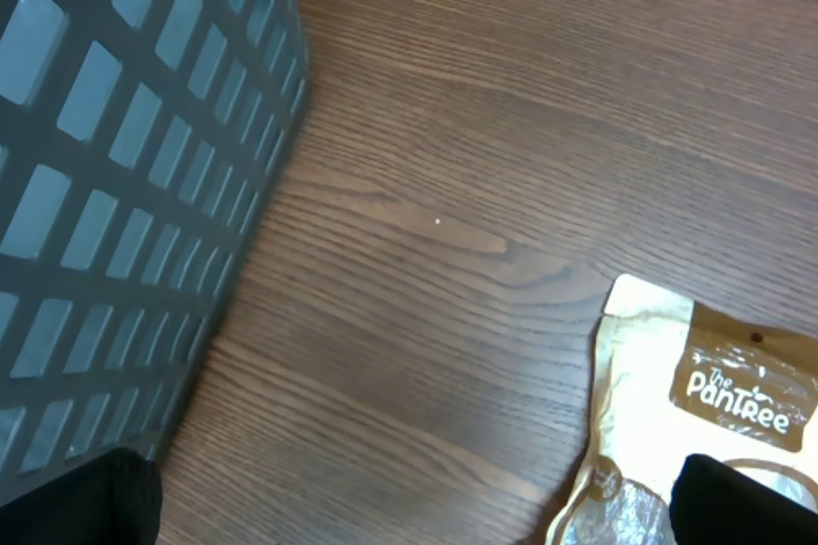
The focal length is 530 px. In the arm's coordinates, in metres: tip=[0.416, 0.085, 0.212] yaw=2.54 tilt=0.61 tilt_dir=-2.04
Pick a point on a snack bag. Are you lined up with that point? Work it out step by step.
Snack bag: pixel (738, 392)
Going straight down, the gripper lands at: (437, 406)
Gap right in the picture ≈ 0.157 m
Gap up in the picture ≈ 0.010 m
Picture right, in the arm's axes = (cos(yaw), sin(yaw)) = (cos(2.54), sin(2.54)) = (-0.824, 0.566)
Picture up, in the arm's axes = (-sin(yaw), cos(yaw)) = (-0.566, -0.824)
Move = gap right * picture right + gap up * picture up = 0.157 * (-0.824, 0.566) + 0.010 * (-0.566, -0.824) = (-0.135, 0.081) m
Goal = tip + move = (0.416, 0.085) + (-0.135, 0.081) = (0.281, 0.166) m
Length of the move = sqrt((-0.135)^2 + 0.081^2) = 0.157 m
Lined up (within 0.02 m)? 0.157 >= 0.02, so no
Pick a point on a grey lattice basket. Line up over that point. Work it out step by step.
Grey lattice basket: pixel (93, 116)
Going straight down, the gripper lands at: (437, 406)
Gap right in the picture ≈ -0.094 m
Gap up in the picture ≈ 0.093 m
Picture right, in the arm's axes = (cos(yaw), sin(yaw)) = (cos(2.54), sin(2.54)) = (-0.824, 0.566)
Picture up, in the arm's axes = (-sin(yaw), cos(yaw)) = (-0.566, -0.824)
Move = gap right * picture right + gap up * picture up = -0.094 * (-0.824, 0.566) + 0.093 * (-0.566, -0.824) = (0.025, -0.130) m
Goal = tip + move = (0.416, 0.085) + (0.025, -0.130) = (0.441, -0.045) m
Length of the move = sqrt(0.025^2 + (-0.130)^2) = 0.132 m
Lined up before moving (within 0.02 m)? 0.132 >= 0.02, so no
